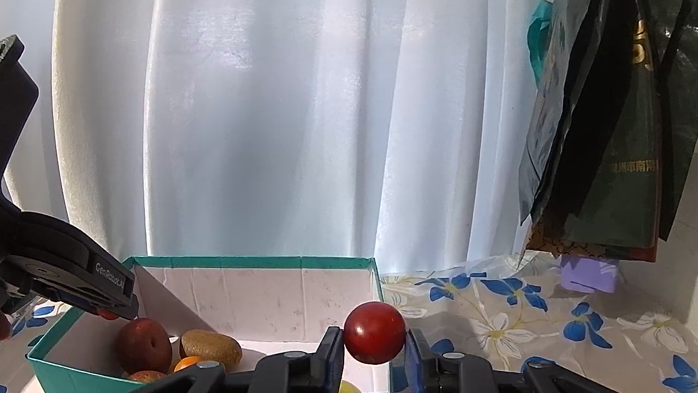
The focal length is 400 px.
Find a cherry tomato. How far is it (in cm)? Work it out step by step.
Pixel: (374, 326)
Edge pixels: (374, 301), (374, 364)
Apparent size = 364 - 301 = 63 px
True size ≈ 2.1 cm
Distance from the camera = focal length · true size / apparent size = 400 · 2.1 / 63 = 13.3 cm
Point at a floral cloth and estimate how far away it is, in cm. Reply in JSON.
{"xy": [504, 310], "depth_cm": 52.2}
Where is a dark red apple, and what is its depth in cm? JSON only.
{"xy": [142, 343], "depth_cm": 33.6}
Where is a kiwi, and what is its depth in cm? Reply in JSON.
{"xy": [203, 343], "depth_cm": 37.2}
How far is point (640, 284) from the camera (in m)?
0.537
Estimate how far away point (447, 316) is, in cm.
50.1
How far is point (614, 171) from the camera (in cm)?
34.1
